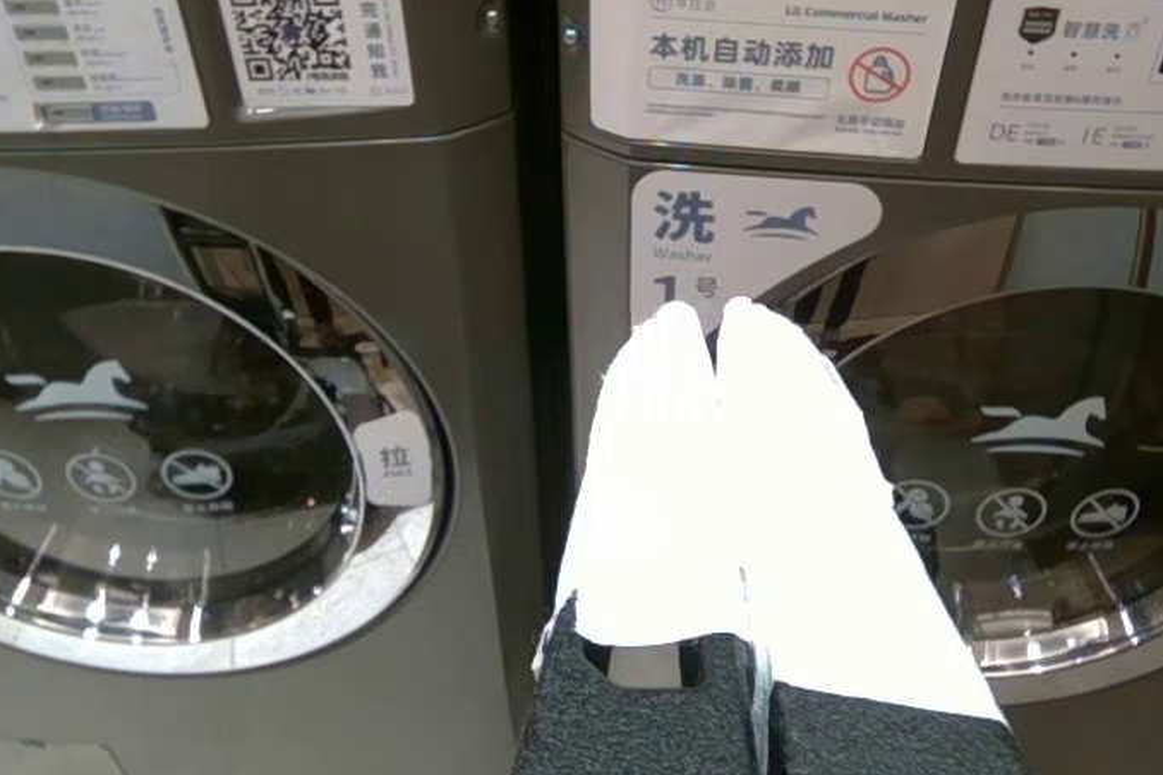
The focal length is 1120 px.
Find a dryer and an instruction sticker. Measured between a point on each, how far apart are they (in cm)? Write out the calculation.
Dryer: pixel (55, 292), depth ≈ 76.9 cm
Instruction sticker: pixel (748, 60), depth ≈ 62.0 cm
Gap in the image plane ≈ 47.5 cm
Depth gap = 76.9 - 62.0 = 14.9 cm
Straight-line distance = √(gap in the image plane² + depth gap²) = √(47.5² + 14.9²) = 49.8 cm
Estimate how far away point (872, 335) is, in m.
0.761
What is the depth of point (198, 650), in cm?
103.8
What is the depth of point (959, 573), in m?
0.942
